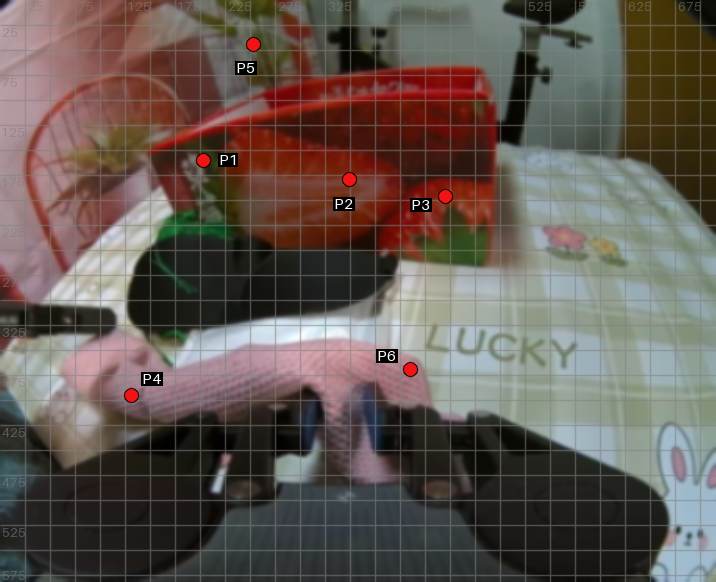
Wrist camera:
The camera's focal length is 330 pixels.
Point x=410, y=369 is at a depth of 145 millimetres.
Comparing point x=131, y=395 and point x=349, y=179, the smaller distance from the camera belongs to point x=131, y=395.
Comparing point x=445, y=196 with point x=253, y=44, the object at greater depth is point x=253, y=44.
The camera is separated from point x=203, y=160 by 252 millimetres.
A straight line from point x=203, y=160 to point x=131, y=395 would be 201 millimetres long.
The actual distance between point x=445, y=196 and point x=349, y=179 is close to 68 millimetres.
